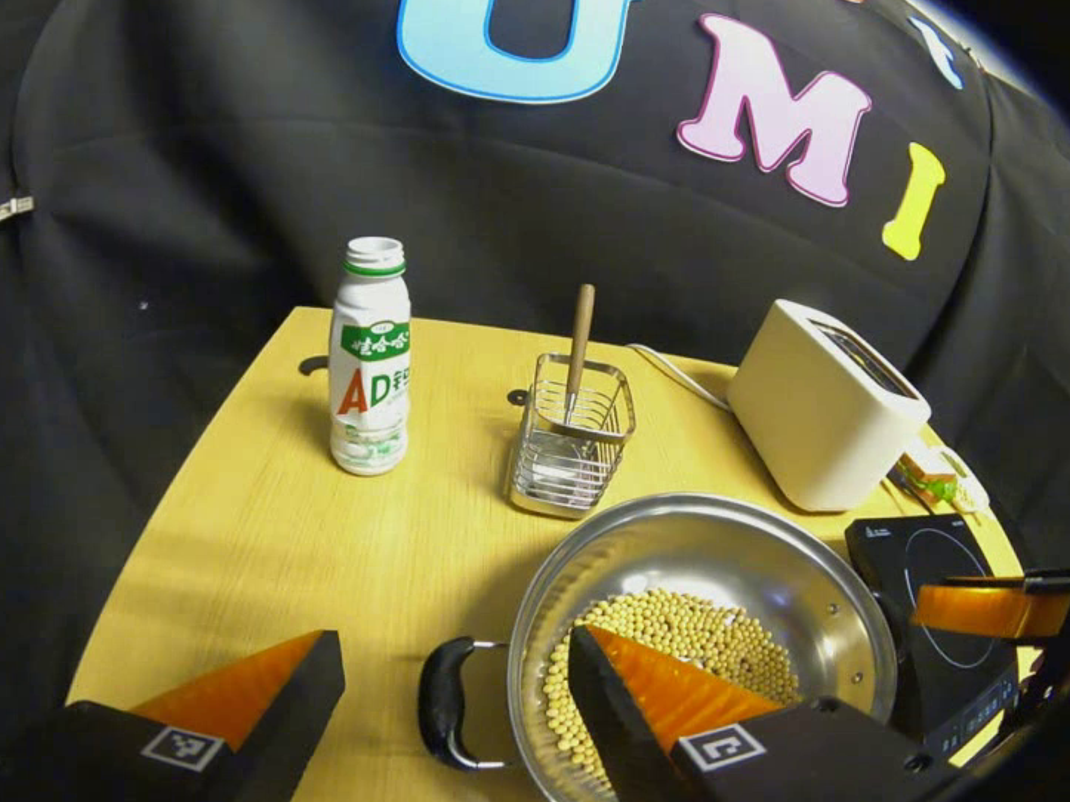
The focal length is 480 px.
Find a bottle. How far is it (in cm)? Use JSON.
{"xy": [373, 296], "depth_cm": 28.3}
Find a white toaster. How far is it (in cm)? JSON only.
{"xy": [828, 407], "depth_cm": 36.6}
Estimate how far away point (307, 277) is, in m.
0.602
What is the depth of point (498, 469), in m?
0.399
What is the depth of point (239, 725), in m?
0.081
